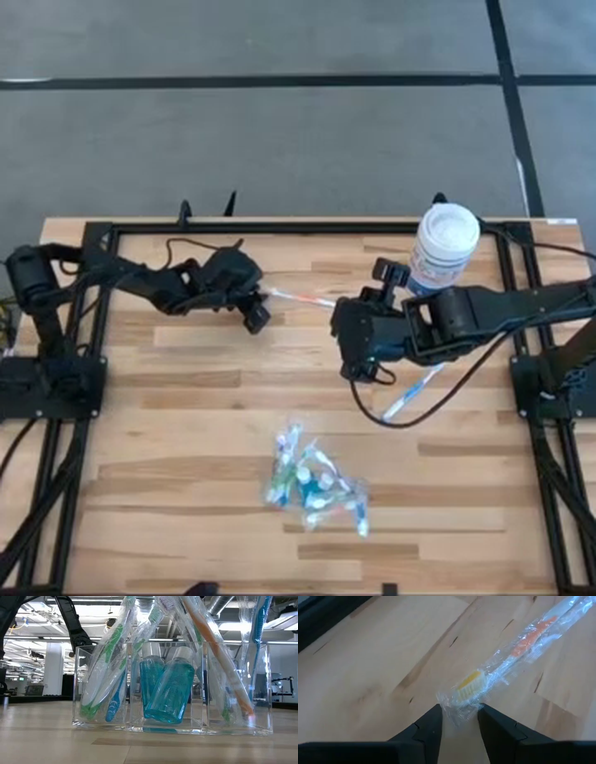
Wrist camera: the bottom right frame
1. How far must I push the gripper forward so the fingertips line up with the wrapped orange-and-white toothbrush near (516, 647)?
~33mm
2. For the wrapped orange-and-white toothbrush near (516, 647), what's the left/right correction for the gripper?
right 48mm
